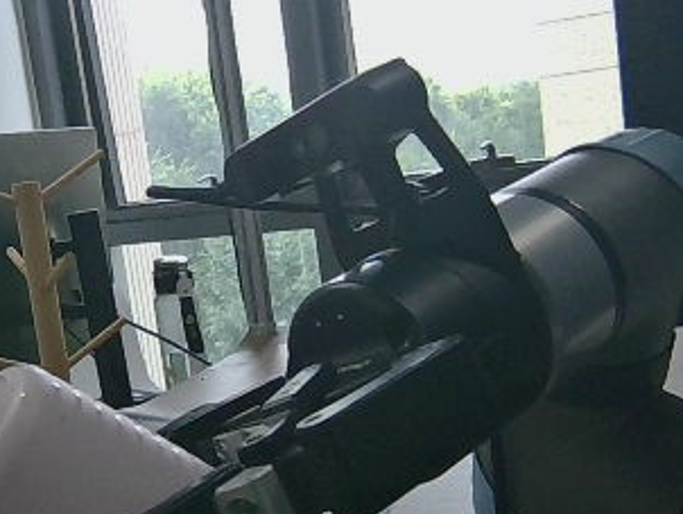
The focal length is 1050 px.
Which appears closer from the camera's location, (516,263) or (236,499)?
(236,499)

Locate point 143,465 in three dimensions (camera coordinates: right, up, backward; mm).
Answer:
(-49, -52, -258)

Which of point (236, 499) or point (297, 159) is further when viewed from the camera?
point (297, 159)

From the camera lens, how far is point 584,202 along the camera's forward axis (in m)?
0.400

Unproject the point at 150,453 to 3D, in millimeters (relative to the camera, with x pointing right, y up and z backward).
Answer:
(-49, -50, -264)

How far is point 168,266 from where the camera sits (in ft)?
5.001

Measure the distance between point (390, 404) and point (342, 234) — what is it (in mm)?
131

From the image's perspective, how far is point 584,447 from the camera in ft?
1.422

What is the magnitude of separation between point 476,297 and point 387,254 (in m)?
0.033

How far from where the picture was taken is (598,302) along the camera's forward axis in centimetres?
38.2

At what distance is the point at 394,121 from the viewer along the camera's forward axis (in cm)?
33.9

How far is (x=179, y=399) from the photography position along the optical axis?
4.077ft

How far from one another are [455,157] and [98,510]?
0.171 meters

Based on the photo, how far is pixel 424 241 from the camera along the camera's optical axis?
361mm

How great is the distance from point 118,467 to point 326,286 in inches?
4.45

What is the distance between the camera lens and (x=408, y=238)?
14.26 inches

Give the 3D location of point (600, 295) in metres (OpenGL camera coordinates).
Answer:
(0.090, -0.014, -0.384)

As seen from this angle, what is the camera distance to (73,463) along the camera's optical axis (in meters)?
0.244
